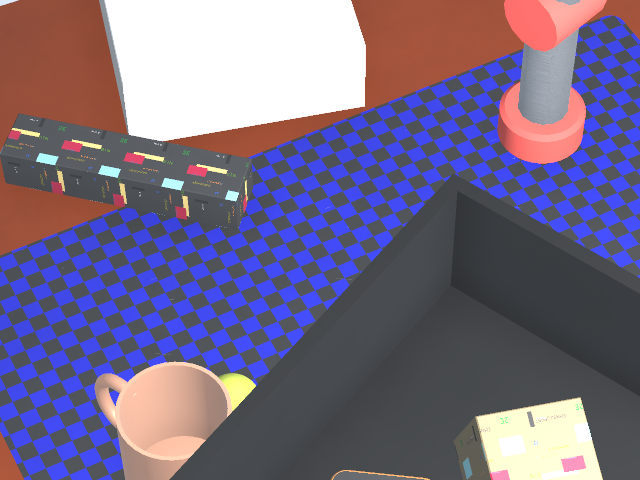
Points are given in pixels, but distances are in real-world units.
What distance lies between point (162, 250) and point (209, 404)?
197mm

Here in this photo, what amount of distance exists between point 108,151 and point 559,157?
1.203ft

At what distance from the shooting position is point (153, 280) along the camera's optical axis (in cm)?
157.1

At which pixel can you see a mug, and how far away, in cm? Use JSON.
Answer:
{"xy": [163, 416], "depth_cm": 145.3}

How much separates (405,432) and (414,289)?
0.352 feet

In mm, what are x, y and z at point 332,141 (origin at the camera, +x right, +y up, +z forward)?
(10, 82, 1658)

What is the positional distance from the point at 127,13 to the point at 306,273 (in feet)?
0.88

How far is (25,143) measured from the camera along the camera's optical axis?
1609 millimetres

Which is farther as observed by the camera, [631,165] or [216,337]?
[631,165]

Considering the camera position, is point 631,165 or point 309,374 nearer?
point 309,374

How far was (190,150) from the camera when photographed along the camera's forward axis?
5.259 feet

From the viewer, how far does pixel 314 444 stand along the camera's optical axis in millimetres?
1474

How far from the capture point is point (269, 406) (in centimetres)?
137.2

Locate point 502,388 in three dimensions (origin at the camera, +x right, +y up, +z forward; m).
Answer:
(0.137, -0.112, 1.503)

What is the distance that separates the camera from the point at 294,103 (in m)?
1.66

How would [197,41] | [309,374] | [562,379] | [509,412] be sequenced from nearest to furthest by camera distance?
[509,412] → [309,374] → [562,379] → [197,41]

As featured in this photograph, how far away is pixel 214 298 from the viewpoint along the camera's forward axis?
1560mm

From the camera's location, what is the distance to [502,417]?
4.193 feet
